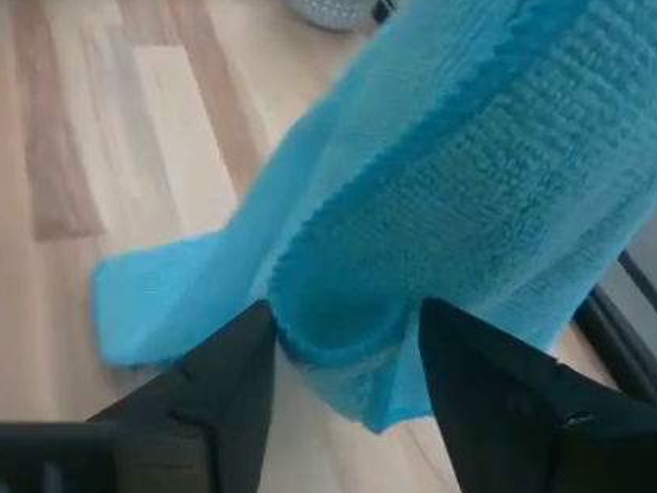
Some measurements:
<question>How far is the blue towel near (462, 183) displaced sideways from the gripper fingers? A rough figure will do.</question>
<answer>right 2 cm</answer>
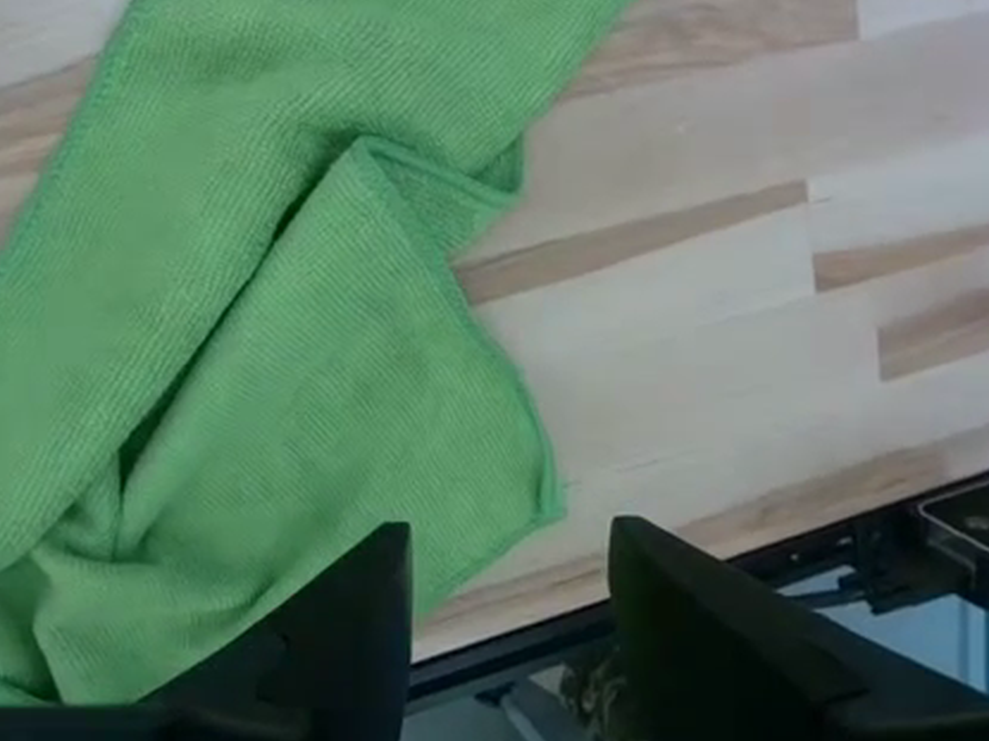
<question>How far is the green towel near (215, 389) displaced sideways from the gripper fingers?
(1) left 8 cm
(2) right 8 cm</question>
<answer>(1) left 8 cm</answer>
